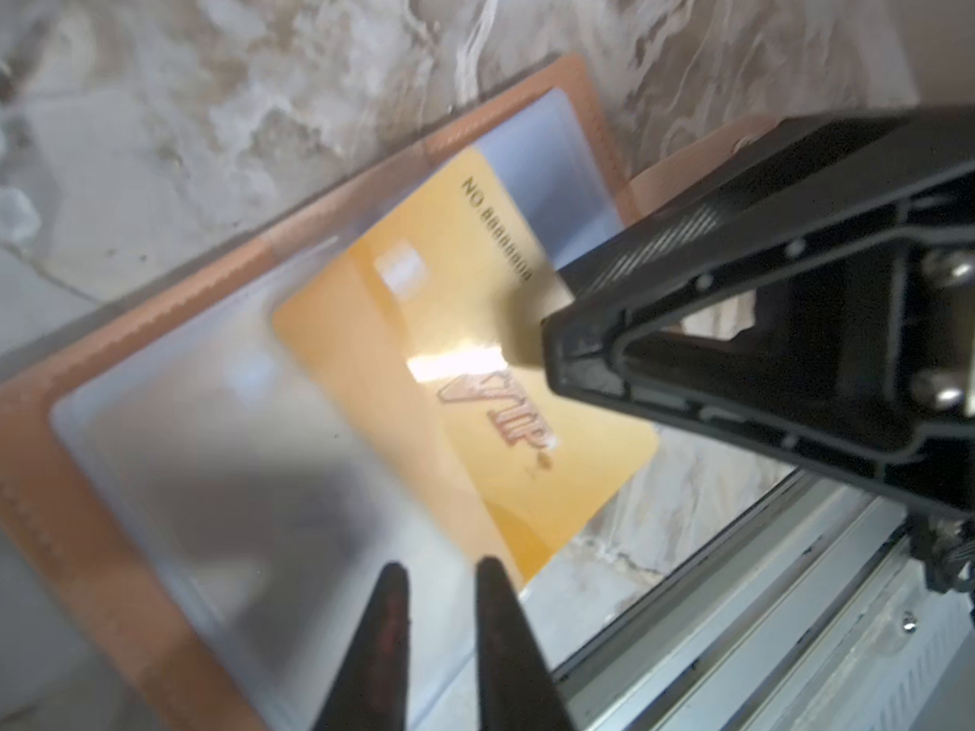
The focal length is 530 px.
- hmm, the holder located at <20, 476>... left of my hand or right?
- Left
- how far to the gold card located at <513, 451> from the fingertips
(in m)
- 0.041 meters
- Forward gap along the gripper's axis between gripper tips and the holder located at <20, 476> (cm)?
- 0.8 centimeters
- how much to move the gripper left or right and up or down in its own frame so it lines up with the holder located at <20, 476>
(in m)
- 0.071 meters left and 0.021 meters up
